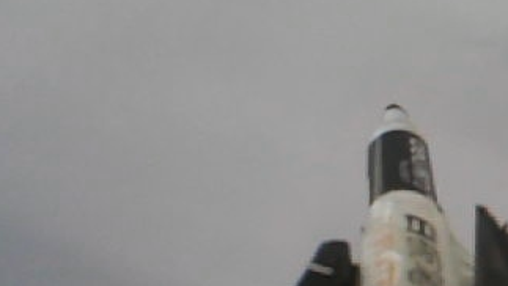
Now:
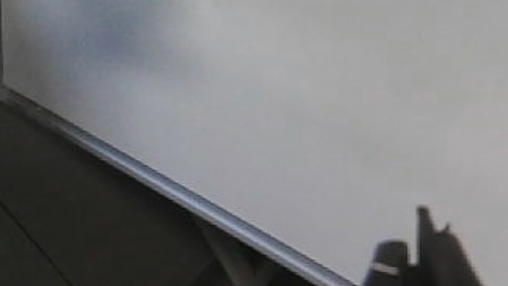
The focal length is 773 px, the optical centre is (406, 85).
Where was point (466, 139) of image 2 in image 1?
out of view
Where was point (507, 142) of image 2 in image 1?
out of view
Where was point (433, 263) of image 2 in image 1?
on the gripper
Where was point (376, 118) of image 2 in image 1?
out of view
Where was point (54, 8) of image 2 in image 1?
out of view
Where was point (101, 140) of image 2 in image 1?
out of view
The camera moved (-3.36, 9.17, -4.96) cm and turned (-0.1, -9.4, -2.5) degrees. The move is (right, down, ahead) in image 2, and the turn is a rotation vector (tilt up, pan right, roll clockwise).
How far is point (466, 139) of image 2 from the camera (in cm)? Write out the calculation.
Match in image 1: out of view, so can't triangulate
Estimated depth ≈ 47.3 cm
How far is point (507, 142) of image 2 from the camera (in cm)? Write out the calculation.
Match in image 1: out of view, so can't triangulate
Estimated depth ≈ 45.7 cm
